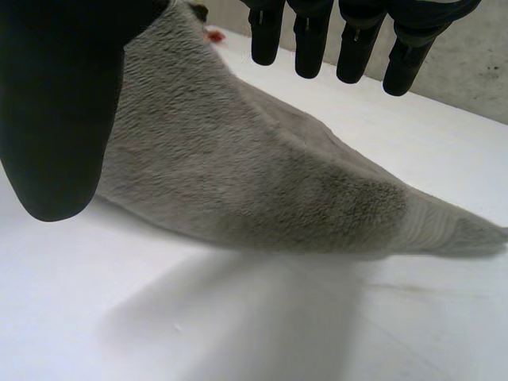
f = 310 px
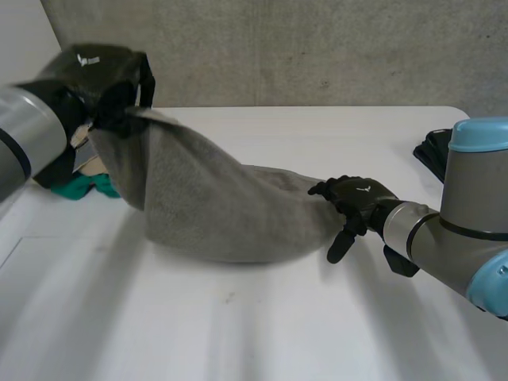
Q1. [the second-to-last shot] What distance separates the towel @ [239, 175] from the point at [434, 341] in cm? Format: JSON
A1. {"value_cm": 14.4}

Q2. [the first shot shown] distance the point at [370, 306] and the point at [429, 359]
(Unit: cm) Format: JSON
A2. {"value_cm": 3.7}

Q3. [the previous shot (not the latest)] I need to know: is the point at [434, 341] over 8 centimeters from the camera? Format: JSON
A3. {"value": true}

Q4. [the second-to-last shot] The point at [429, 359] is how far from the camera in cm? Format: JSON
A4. {"value_cm": 16.3}

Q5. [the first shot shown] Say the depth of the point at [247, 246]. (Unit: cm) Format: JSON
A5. {"value_cm": 19.8}

